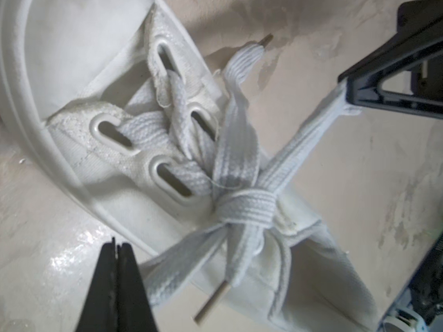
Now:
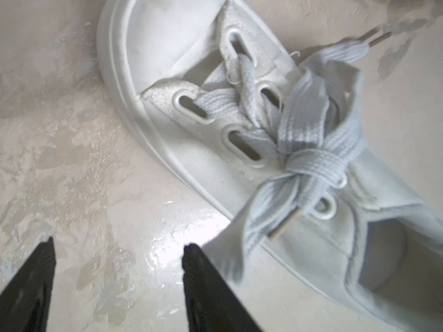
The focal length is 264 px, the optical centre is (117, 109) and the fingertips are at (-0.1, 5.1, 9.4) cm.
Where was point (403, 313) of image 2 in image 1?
[302, 318]
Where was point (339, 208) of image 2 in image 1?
[266, 242]
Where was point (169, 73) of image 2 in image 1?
[86, 92]
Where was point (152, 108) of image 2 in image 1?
[62, 137]
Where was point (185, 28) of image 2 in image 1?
[106, 34]
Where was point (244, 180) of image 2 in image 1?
[171, 217]
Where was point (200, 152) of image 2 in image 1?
[123, 188]
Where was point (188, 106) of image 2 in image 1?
[109, 134]
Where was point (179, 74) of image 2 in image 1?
[98, 92]
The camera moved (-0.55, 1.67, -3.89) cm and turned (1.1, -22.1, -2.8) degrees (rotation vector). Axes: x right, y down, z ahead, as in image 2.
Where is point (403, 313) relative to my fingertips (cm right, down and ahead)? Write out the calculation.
Same point in image 1: (302, 318)
Lens distortion: small
Corrected for the turn = (302, 318) rotated by (-1.1, 22.1, 2.8) degrees = (513, 451)
Disparity in y = 451 - 313 = 138 px
Pixels from centre = 451 - 109 = 342 px
Depth = (focal length · move down - pixels from centre · move ahead) / disparity = (264 · 1.67 - 342 · (-3.89)) / 138 = (440.88 - (-1330.38)) / 138 = 1771.26 / 138 = 12.8 cm
Right of the camera ≈ 13.9 cm
Down from the camera ≈ 9.3 cm
Offset = (right, down, depth) - fingertips = (13.9, 9.3, 12.8) - (-0.1, 5.1, 9.4) = (14.0, 4.2, 3.4) cm
Would the fingertips close on that exact spot? no
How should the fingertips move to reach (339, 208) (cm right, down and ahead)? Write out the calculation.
Same point in image 1: (266, 242)
Lens distortion: small
Corrected for the turn = (266, 242) rotated by (-1.1, 22.1, 2.8) degrees = (442, 316)
Disparity in y = 316 - 208 = 108 px
Pixels from centre = 316 - 109 = 207 px
Depth = (focal length · move down - pixels from centre · move ahead) / disparity = (264 · 1.67 - 207 · (-3.89)) / 108 = (440.88 - (-805.23)) / 108 = 1246.11 / 108 = 11.5 cm
Right of the camera ≈ 9.7 cm
Down from the camera ≈ 4.1 cm
Offset = (right, down, depth) - fingertips = (9.7, 4.1, 11.5) - (-0.1, 5.1, 9.4) = (9.8, -1.0, 2.1) cm
Would the fingertips close on that exact spot? no
